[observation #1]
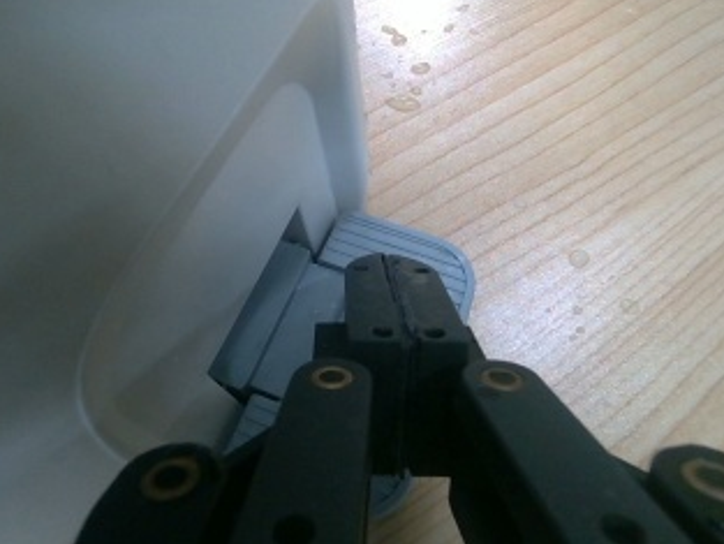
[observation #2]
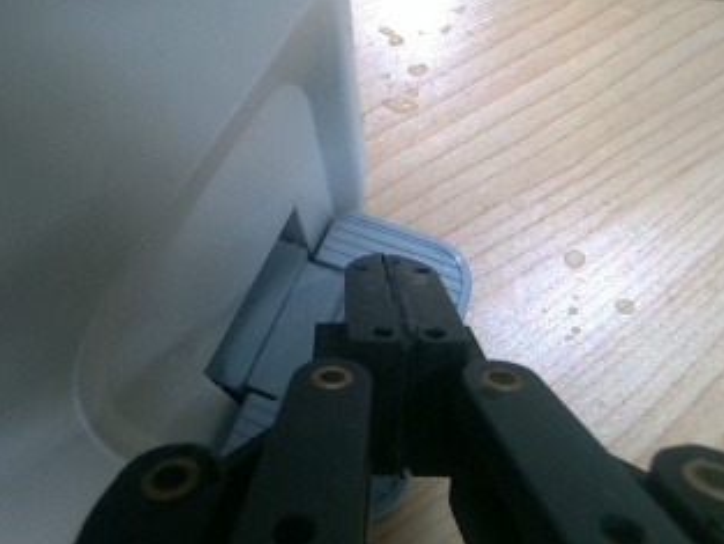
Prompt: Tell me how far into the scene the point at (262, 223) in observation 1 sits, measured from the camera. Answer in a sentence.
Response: From the look of it, the point at (262, 223) in observation 1 is 9.5 cm from the camera.

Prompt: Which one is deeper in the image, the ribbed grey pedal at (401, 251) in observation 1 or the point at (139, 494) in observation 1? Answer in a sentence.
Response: Seen from the camera, of the point at (139, 494) in observation 1 and the ribbed grey pedal at (401, 251) in observation 1 the further one is the ribbed grey pedal at (401, 251) in observation 1.

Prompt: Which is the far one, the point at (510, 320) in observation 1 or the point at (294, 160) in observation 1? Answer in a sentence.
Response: Out of the point at (510, 320) in observation 1 and the point at (294, 160) in observation 1, the one further from the camera is the point at (510, 320) in observation 1.

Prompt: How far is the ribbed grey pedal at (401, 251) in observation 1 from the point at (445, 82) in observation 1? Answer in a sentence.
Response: A straight line from the ribbed grey pedal at (401, 251) in observation 1 to the point at (445, 82) in observation 1 would be 8.7 cm long.

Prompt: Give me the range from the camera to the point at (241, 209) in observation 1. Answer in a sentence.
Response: The image puts the point at (241, 209) in observation 1 at a depth of 8.5 cm.

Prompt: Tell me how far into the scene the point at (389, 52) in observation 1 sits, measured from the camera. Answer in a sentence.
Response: The camera sees the point at (389, 52) in observation 1 at a depth of 18.0 cm.

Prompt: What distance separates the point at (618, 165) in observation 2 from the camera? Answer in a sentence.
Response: The range from the camera to the point at (618, 165) in observation 2 is 14.8 cm.

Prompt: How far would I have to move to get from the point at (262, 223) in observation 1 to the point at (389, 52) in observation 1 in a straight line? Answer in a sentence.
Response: In the real scene, the point at (262, 223) in observation 1 and the point at (389, 52) in observation 1 are separated by 11.4 cm, point to point.

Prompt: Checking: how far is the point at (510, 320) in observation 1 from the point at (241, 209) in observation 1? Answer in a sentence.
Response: The 3D distance between the point at (510, 320) in observation 1 and the point at (241, 209) in observation 1 comes to 7.3 cm.

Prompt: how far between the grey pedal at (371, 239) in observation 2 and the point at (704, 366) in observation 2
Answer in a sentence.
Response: Between the grey pedal at (371, 239) in observation 2 and the point at (704, 366) in observation 2, the distance is 8.1 cm.

